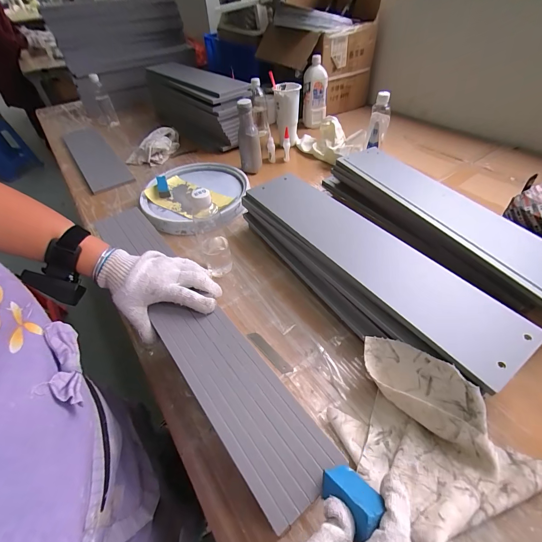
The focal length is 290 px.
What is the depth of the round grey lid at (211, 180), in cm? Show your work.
Endpoints: (141, 210), (248, 179)
True span ≈ 31.6 cm
Apparent span = √((248 - 141)² + (210 - 179)²) = 111 px
Distance from the camera = focal length × true span / apparent span = 290 × 31.6 / 111 = 82.6 cm
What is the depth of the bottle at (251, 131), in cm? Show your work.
Endpoints: (243, 98), (252, 174)
True span ≈ 22.6 cm
Apparent span = √((252 - 243)² + (174 - 98)²) = 77 px
Distance from the camera = focal length × true span / apparent span = 290 × 22.6 / 77 = 85.1 cm
